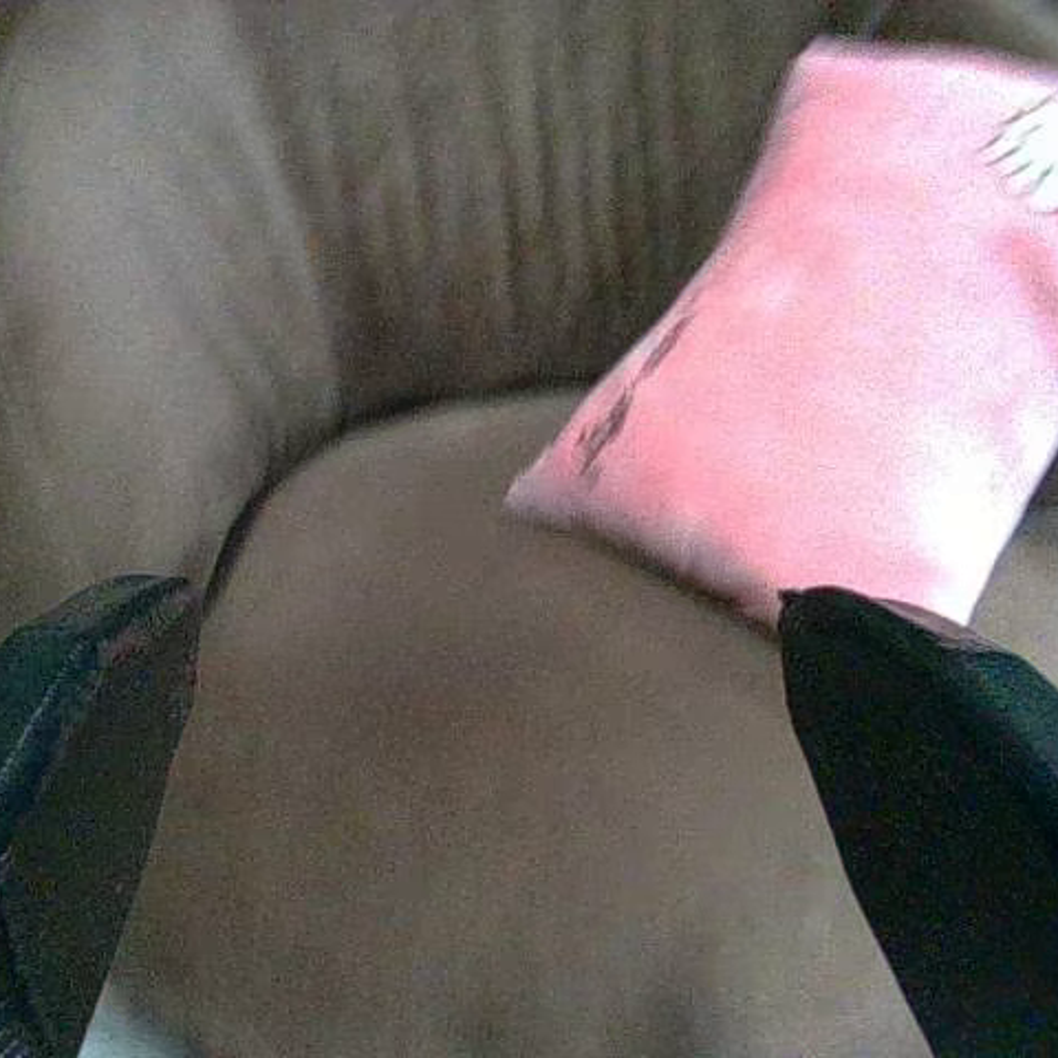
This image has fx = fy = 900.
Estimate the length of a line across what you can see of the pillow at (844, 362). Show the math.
True size: about 37.9 cm
Endpoints: (717, 594), (1011, 62)
Apparent size = sqrt((1011 - 717)^2 + (594 - 62)^2) = 608 px
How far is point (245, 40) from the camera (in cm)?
53.7
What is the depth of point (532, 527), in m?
0.60
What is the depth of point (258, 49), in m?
0.54
